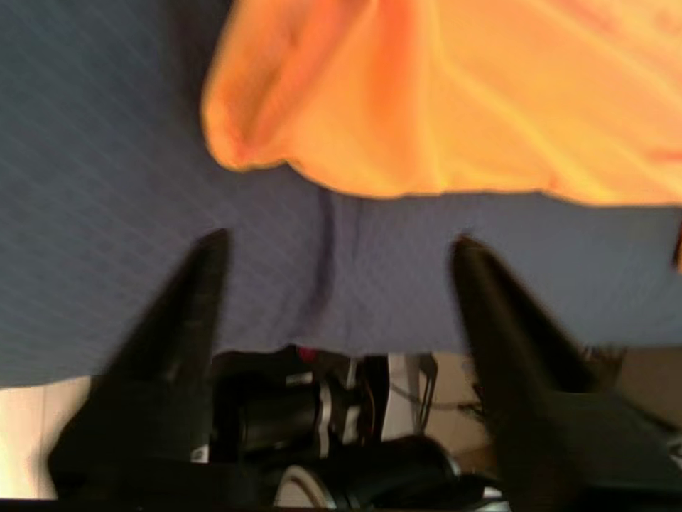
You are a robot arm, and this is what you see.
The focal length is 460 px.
1. Quick one: the surface at (536, 450) or the surface at (307, 216), which is farther out from the camera?
A. the surface at (536, 450)
B. the surface at (307, 216)
B
2. Which lies at the greater depth: the surface at (661, 130) or the surface at (131, 284)?
A. the surface at (661, 130)
B. the surface at (131, 284)
A
3. How far does the surface at (146, 169) lie from the point of view of this shot?
A. 23.8 centimeters
B. 14.4 centimeters
B
